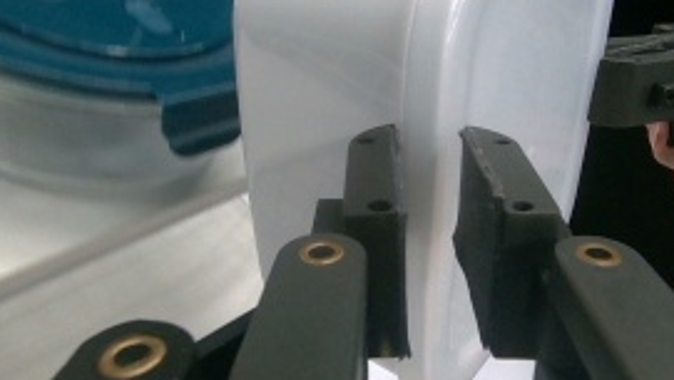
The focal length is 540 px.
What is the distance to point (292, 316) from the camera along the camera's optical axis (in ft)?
0.21

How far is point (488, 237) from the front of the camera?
3.34 inches

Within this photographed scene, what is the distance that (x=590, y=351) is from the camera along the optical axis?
6.0 centimetres

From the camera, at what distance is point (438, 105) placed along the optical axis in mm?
116

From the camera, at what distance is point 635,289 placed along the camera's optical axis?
0.06m

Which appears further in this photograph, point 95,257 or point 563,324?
point 95,257

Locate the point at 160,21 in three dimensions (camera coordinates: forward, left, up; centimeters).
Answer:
(23.2, 7.2, 7.0)

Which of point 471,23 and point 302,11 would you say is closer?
point 471,23

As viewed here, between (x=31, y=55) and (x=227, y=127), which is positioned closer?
(x=31, y=55)

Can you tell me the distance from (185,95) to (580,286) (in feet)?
0.55

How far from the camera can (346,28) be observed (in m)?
0.13

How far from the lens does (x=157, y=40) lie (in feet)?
0.72

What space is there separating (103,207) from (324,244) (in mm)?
180

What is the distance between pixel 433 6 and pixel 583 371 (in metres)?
0.08

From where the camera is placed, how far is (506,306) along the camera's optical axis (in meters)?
0.08

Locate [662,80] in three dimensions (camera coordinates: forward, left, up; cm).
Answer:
(17.4, -11.2, 3.8)

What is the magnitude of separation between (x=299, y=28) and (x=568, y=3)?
0.296 feet

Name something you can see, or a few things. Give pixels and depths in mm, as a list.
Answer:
- blue lid [53, 1]: 214 mm
